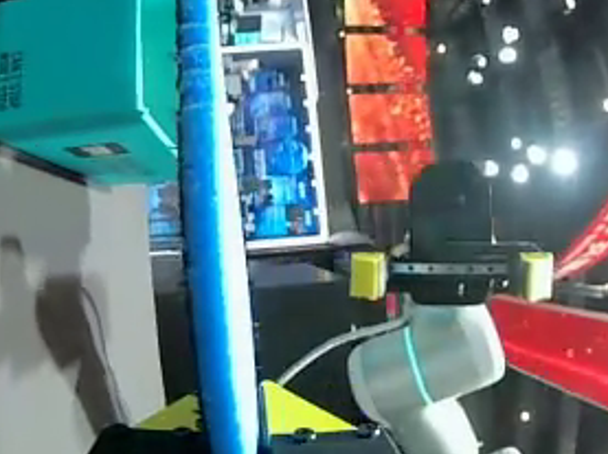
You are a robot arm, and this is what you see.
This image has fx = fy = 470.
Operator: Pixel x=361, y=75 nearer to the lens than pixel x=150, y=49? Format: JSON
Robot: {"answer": false}
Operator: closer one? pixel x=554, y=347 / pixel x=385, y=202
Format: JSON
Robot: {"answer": "pixel x=554, y=347"}
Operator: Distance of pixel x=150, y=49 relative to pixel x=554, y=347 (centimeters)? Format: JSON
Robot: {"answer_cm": 500}
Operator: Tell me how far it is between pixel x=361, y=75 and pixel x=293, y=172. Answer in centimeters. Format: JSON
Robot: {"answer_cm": 175}
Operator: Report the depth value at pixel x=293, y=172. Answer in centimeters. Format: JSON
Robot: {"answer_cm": 671}
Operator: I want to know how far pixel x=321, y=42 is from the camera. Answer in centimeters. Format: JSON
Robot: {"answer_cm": 639}
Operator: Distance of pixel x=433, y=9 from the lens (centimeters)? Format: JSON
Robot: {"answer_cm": 634}
